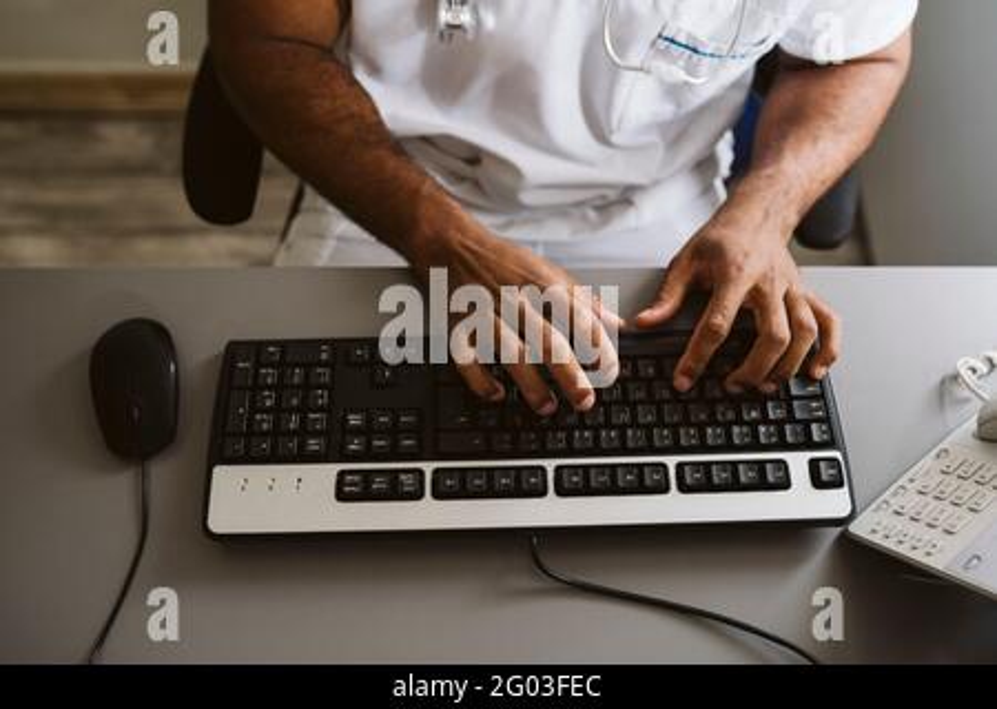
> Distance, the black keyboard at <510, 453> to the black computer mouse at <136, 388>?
275 millimeters
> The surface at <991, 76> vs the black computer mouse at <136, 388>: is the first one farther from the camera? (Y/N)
Y
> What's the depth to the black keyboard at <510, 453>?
1140 millimeters
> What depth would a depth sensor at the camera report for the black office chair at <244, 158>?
1532 millimeters
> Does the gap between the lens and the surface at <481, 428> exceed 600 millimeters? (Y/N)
Y
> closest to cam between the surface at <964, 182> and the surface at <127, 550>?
The surface at <127, 550>
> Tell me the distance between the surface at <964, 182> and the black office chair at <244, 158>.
915 millimeters
